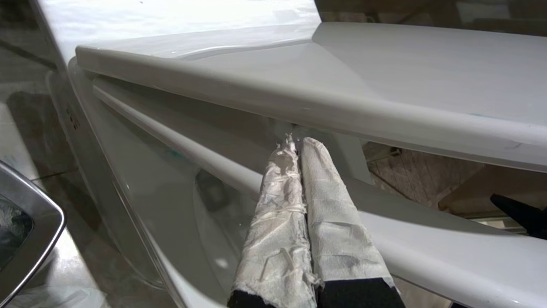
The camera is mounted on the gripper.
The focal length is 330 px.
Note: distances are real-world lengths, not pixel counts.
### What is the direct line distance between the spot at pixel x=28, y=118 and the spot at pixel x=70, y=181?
~0.152m.

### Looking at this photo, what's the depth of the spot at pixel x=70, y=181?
~0.703m.

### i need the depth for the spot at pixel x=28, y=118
~0.681m.

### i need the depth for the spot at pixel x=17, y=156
~0.647m.

